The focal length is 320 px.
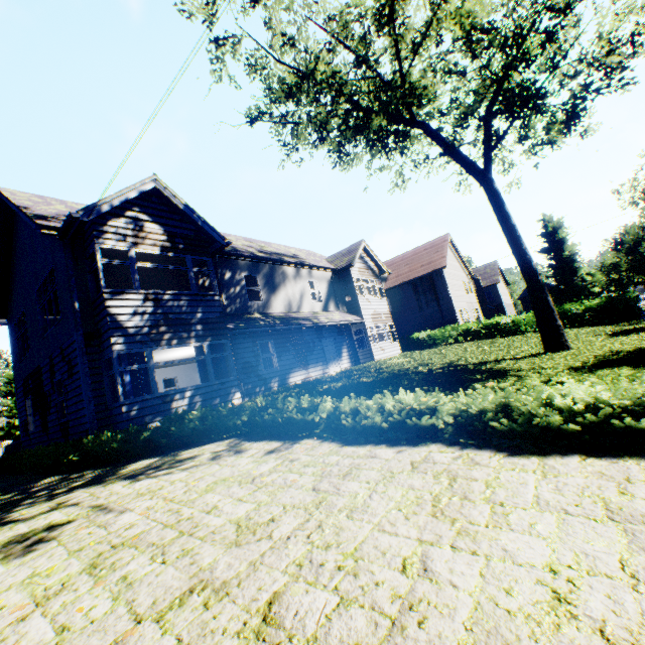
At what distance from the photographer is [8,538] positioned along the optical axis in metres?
4.11

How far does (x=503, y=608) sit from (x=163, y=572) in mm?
2679

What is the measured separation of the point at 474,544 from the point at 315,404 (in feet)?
14.5

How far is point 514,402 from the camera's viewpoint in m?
4.32

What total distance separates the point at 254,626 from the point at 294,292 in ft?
56.1

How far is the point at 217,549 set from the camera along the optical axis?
120 inches

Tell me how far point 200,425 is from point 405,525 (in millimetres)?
6140

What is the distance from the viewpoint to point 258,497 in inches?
159

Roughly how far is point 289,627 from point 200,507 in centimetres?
244

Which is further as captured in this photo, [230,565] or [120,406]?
[120,406]

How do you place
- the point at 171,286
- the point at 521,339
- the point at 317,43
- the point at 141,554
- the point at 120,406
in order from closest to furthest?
the point at 141,554, the point at 120,406, the point at 317,43, the point at 521,339, the point at 171,286

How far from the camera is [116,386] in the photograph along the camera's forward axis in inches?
407

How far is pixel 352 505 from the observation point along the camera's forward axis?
343cm

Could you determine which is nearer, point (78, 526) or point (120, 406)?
point (78, 526)

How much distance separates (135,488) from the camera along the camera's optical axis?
5.18 m

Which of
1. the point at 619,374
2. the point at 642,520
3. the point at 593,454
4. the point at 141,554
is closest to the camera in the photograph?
the point at 642,520

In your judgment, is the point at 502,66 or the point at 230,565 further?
the point at 502,66

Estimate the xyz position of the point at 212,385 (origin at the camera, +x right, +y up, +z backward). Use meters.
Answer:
(-4.05, -2.31, -11.84)

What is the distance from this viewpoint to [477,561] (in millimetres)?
2314

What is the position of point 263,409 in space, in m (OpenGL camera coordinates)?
(-1.42, -2.10, -7.76)

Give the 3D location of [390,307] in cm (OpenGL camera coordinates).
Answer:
(735, 158, -3484)

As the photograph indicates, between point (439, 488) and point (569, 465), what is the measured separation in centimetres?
142

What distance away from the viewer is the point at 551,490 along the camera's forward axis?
3055 millimetres
